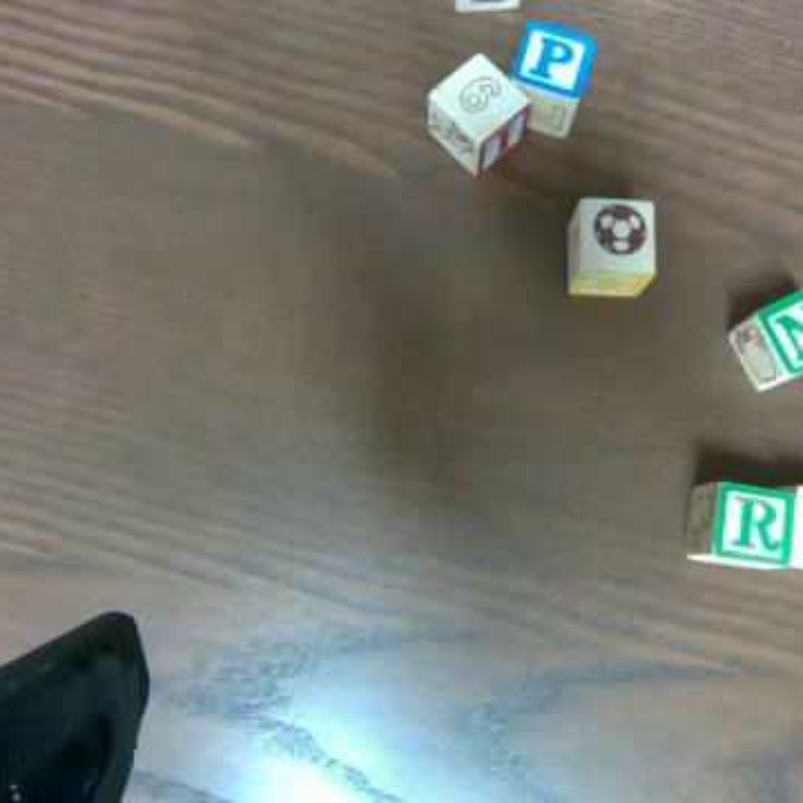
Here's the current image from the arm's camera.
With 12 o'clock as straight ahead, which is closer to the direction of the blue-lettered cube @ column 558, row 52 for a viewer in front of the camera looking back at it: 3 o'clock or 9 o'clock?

9 o'clock

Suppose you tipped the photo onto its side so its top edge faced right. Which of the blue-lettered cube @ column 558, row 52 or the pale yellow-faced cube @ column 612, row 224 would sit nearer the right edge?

The blue-lettered cube

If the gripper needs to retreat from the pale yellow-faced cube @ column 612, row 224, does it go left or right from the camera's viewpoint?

Left

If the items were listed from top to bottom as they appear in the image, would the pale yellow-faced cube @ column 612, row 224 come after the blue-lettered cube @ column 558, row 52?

Yes

